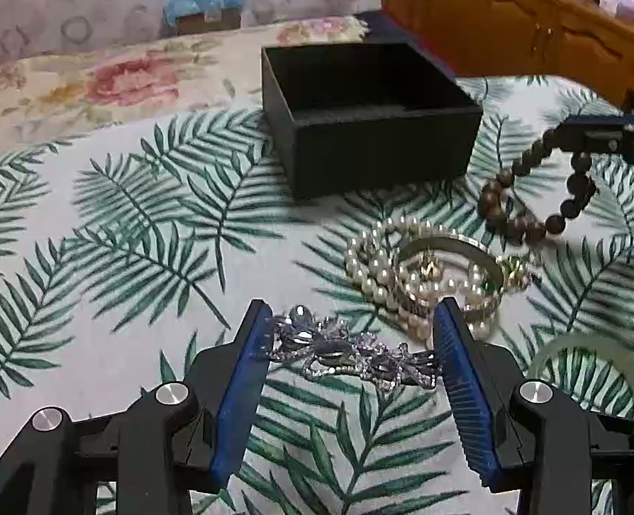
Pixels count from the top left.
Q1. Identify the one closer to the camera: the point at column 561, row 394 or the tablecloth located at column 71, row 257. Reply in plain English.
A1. Between the point at column 561, row 394 and the tablecloth located at column 71, row 257, the one more in the foreground is the point at column 561, row 394.

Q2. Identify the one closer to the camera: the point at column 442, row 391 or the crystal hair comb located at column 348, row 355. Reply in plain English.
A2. Between the point at column 442, row 391 and the crystal hair comb located at column 348, row 355, the one more in the foreground is the crystal hair comb located at column 348, row 355.

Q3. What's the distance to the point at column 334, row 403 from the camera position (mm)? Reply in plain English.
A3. Seen from the camera, the point at column 334, row 403 lies at a depth of 186mm.

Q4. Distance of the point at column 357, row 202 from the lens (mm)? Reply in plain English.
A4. Seen from the camera, the point at column 357, row 202 lies at a depth of 278mm.

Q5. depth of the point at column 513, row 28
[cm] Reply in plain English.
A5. The z-distance from the camera to the point at column 513, row 28 is 136.8cm.

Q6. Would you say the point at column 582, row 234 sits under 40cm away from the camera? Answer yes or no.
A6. yes

